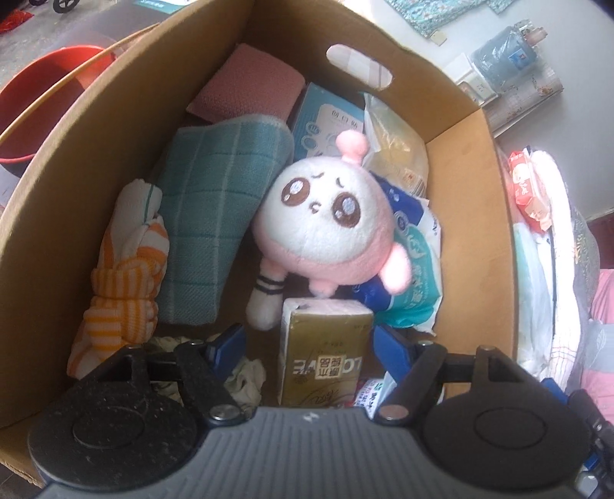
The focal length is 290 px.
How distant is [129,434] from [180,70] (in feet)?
0.66

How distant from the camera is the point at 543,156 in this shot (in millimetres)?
538

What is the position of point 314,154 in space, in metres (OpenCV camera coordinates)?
(0.004, -0.093, 0.238)

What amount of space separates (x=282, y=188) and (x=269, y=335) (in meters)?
0.10

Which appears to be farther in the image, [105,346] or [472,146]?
[472,146]

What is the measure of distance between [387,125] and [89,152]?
0.27m

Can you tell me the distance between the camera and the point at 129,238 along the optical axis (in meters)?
0.14

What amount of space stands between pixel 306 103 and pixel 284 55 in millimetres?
74

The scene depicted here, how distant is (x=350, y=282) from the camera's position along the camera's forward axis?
0.613 ft

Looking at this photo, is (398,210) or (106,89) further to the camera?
(398,210)

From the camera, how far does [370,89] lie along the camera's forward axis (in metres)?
0.28

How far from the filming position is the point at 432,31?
1.18 metres

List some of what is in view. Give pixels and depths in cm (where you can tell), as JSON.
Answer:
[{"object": "teal checked cloth", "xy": [215, 215], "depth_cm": 16.1}, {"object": "gold tissue pack", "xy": [326, 353]}, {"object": "orange striped cloth", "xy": [122, 284], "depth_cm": 13.0}, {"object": "pink-and-white plush toy", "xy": [326, 226], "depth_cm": 16.4}, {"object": "pink cloth", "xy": [249, 88], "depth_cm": 21.6}, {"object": "cardboard box", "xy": [472, 215], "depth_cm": 23.5}]

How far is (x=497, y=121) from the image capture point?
1.42 meters

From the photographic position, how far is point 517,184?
49.2 centimetres

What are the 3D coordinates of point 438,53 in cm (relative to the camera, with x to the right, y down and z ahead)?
(80.5, -130.1, 130.3)

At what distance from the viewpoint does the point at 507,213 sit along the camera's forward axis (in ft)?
0.65

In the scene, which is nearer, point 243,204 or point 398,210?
point 243,204
